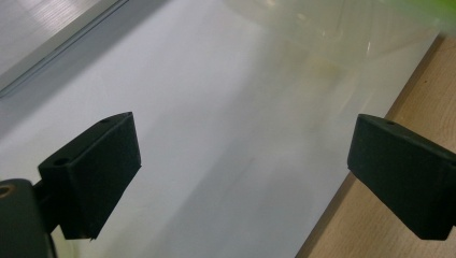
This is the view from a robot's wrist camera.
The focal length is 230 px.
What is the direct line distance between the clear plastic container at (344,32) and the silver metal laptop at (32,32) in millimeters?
266
